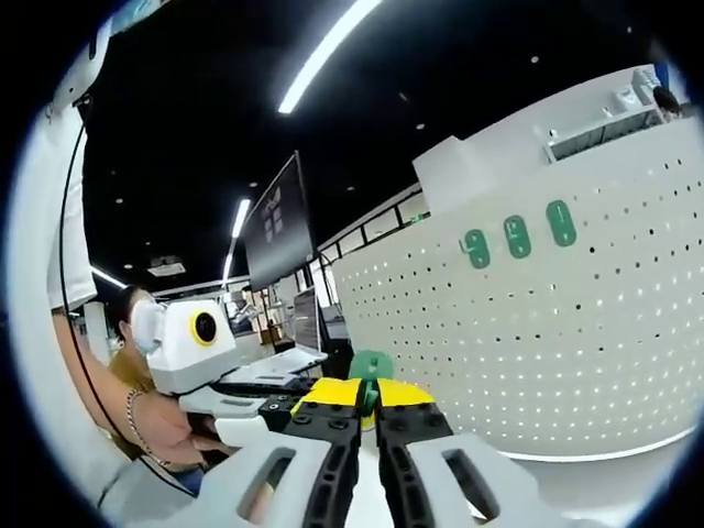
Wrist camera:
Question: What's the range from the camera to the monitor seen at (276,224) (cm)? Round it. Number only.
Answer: 77

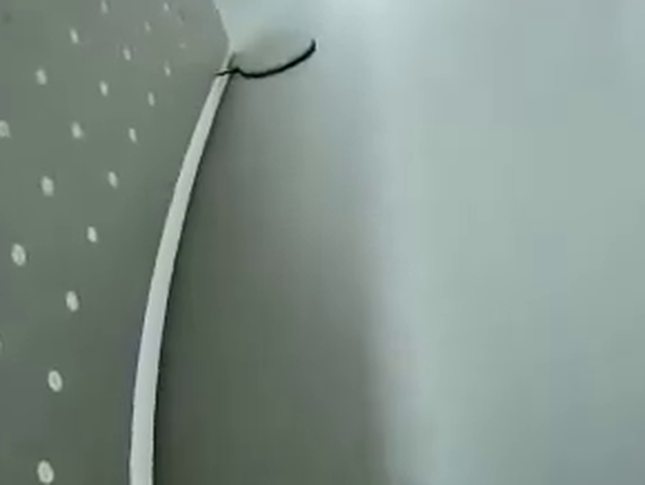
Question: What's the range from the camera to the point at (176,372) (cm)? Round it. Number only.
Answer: 17

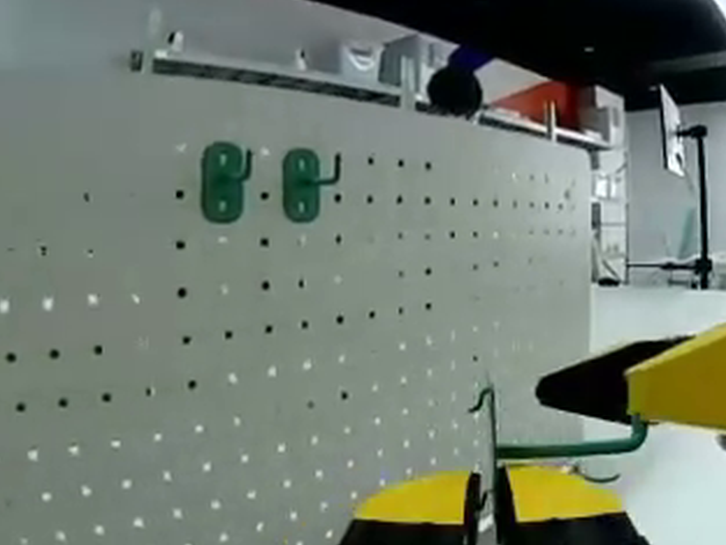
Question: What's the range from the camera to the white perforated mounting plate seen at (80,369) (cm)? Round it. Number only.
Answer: 23

